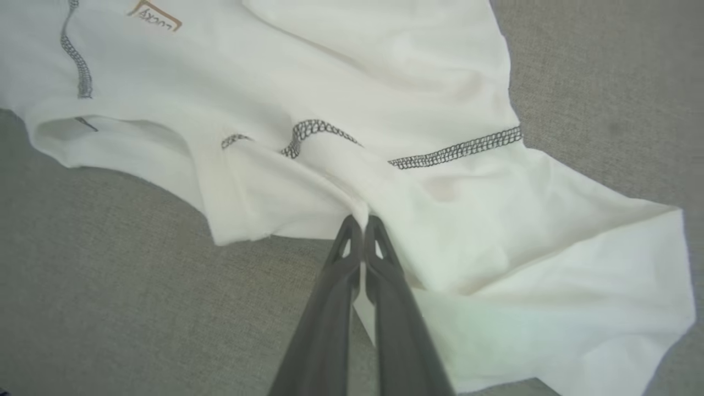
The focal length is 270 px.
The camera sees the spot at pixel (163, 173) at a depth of 16.1 cm.
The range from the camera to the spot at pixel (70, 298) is 15.7 cm.
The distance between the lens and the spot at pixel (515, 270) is 13.5 cm.
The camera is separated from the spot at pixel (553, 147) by 16.0 cm.
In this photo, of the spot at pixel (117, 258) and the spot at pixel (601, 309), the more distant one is the spot at pixel (117, 258).
